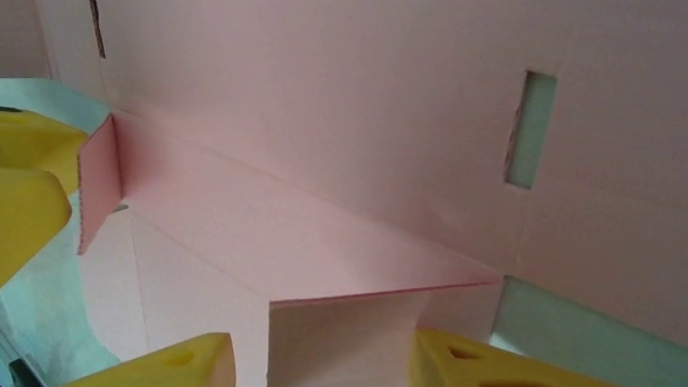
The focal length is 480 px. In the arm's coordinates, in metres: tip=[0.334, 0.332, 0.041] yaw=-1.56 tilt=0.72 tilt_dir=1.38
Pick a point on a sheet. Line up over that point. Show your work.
Sheet: pixel (318, 40)
Spot straight below the gripper: (320, 358)
Offset right in the image: about -0.021 m
Offset up in the image: about 0.057 m
Image right, in the arm's axes = (cos(yaw), sin(yaw)) = (cos(-1.56), sin(-1.56)) = (0.011, -1.000)
Image up, in the arm's axes = (-sin(yaw), cos(yaw)) = (1.000, 0.011)
Move = offset right * image right + offset up * image up = -0.021 * (0.011, -1.000) + 0.057 * (1.000, 0.011) = (0.057, 0.022) m
Goal = tip + move = (0.334, 0.332) + (0.057, 0.022) = (0.391, 0.354) m
Length of the move = sqrt(0.057^2 + 0.022^2) = 0.061 m
Lined up to begin with (within 0.02 m)? 0.061 >= 0.02, so no
